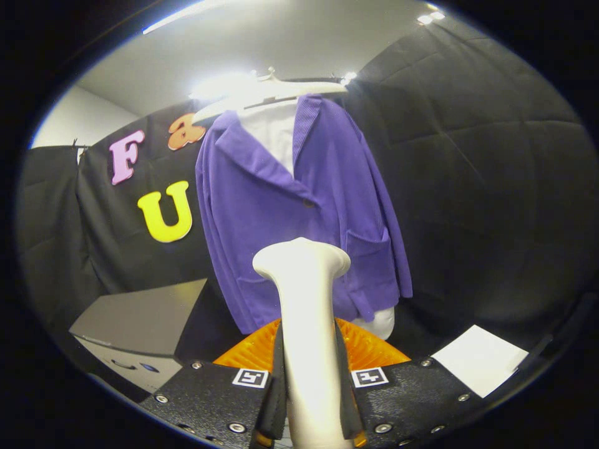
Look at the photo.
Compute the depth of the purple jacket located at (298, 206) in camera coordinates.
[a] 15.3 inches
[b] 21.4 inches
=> [a]
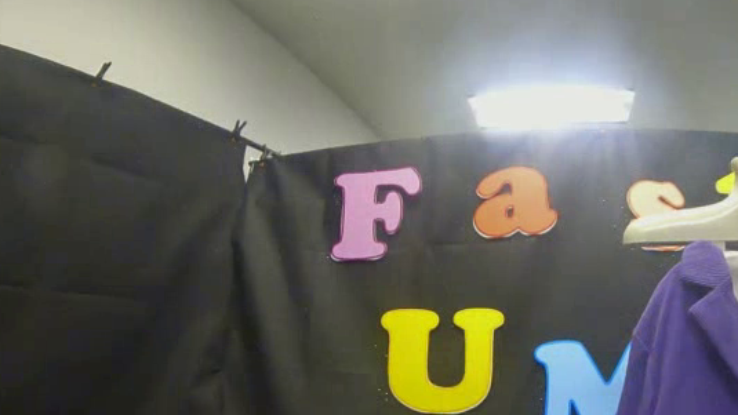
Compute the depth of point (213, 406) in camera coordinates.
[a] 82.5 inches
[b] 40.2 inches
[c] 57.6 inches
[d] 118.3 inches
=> [b]
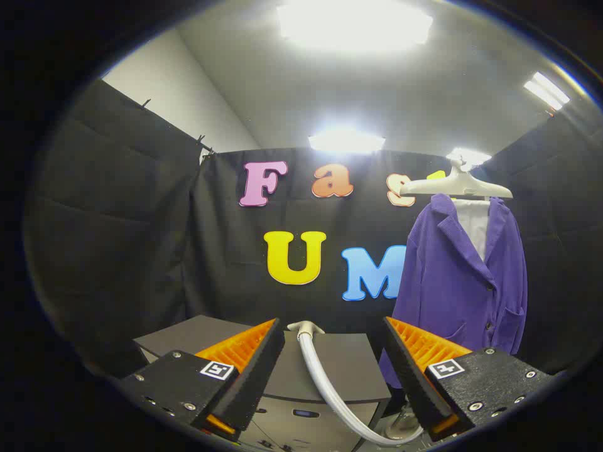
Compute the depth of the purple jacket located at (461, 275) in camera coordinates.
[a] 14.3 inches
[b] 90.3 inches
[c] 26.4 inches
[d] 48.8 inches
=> [a]
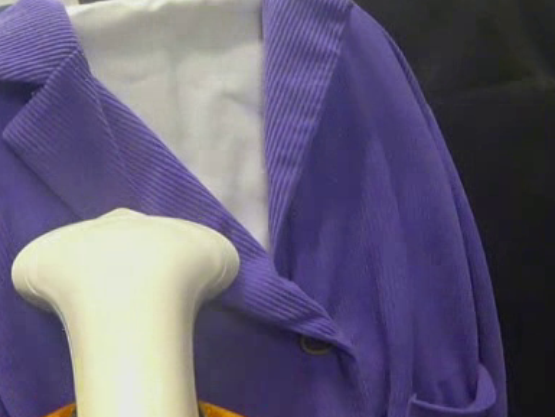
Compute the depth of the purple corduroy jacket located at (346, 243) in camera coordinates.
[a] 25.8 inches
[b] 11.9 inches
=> [b]
